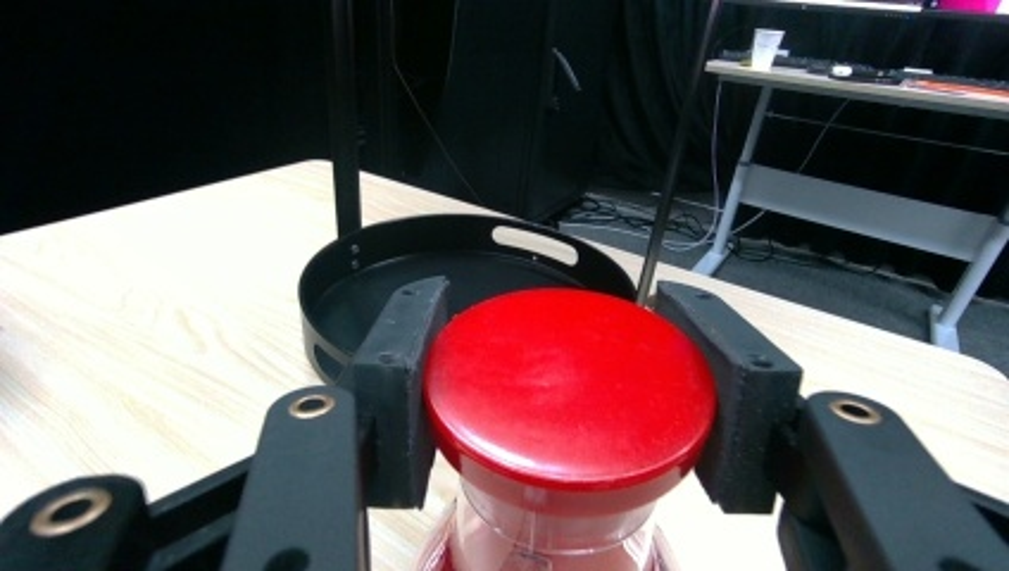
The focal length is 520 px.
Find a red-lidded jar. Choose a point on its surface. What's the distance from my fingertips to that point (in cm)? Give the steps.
Where the fingertips would meet: pixel (544, 315), depth: about 11.2 cm
Red-lidded jar: pixel (569, 386), depth: about 7.5 cm
Ahead = object depth - fingertip depth = 7.5 - 11.2 = -3.7 cm
Right of the fingertips: about 0.1 cm
Down from the fingertips: about 0.8 cm
Straight-line distance = sqrt(ahead^2 + right^2 + down^2) = sqrt((-3.7)^2 + 0.1^2 + 0.8^2) = 3.8 cm
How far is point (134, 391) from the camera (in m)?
0.319
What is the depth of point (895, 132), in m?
1.672
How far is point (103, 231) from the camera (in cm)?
49.6
